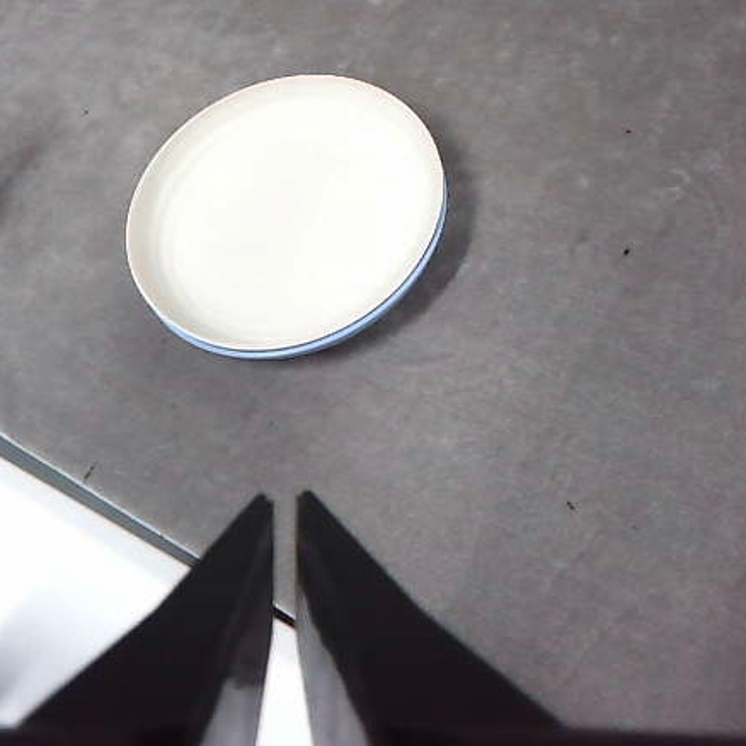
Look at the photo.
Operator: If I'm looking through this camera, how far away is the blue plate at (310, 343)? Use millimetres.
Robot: 429 millimetres
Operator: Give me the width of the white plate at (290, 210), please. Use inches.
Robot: 7.9 inches
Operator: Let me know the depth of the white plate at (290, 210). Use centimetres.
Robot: 50.1 centimetres
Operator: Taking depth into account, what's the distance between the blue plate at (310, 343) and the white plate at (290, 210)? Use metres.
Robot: 0.113 metres
